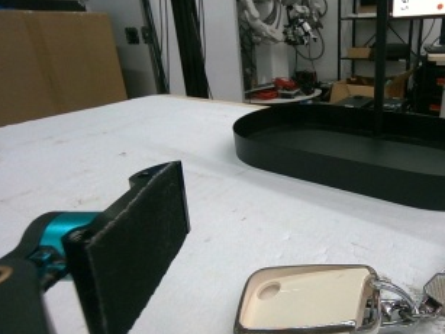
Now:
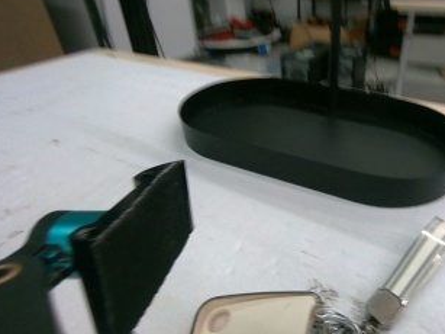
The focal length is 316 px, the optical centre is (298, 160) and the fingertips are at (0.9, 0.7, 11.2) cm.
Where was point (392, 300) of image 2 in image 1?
out of view
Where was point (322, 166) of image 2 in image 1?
[370, 167]
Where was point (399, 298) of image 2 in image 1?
out of view
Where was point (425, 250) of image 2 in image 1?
out of view
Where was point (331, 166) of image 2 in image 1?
[379, 167]
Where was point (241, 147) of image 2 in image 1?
[290, 154]
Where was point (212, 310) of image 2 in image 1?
[262, 281]
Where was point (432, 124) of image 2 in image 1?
out of view
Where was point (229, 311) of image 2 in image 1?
[279, 282]
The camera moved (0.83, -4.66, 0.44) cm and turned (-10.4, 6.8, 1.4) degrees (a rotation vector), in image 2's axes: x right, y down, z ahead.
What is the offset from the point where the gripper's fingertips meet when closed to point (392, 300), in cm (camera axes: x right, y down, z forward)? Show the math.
In image 1: out of view, so can't triangulate
Estimated depth ≈ 17.5 cm
Right of the camera = (x - centre x) · depth / focal length = (392 - 298) · 17.5 / 316 = 5.2 cm
Down from the camera = (y - centre y) · depth / focal length = (300 - 160) · 17.5 / 316 = 7.8 cm
Offset = (right, down, depth) - fingertips = (5.2, 7.8, 17.5) - (0.9, 0.7, 11.2) = (4.3, 7.1, 6.3) cm
Between the fingers? no
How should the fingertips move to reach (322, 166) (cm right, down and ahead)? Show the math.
In image 1: (370, 167)
Lens distortion: small
With the camera's turn undone = (370, 167) rotated by (10.4, -6.8, -1.4) degrees = (331, 108)
Parallax in y = 108 - 166 = -58 px
Pixels from centre = 108 - 160 = -52 px
Depth = (focal length · move down - pixels from centre · move ahead) / parallax = (316 · (-4.66) - (-52) · 0.44) / (-58) = (-1472.56 - (-22.88)) / (-58) = -1449.68 / (-58) = 25.0 cm
Right of the camera = (x - centre x) · depth / focal length = (322 - 298) · 25.0 / 316 = 1.9 cm
Down from the camera = (y - centre y) · depth / focal length = (166 - 160) · 25.0 / 316 = 0.5 cm
Offset = (right, down, depth) - fingertips = (1.9, 0.5, 25.0) - (0.9, 0.7, 11.2) = (1.0, -0.2, 13.8) cm
Between the fingers? no
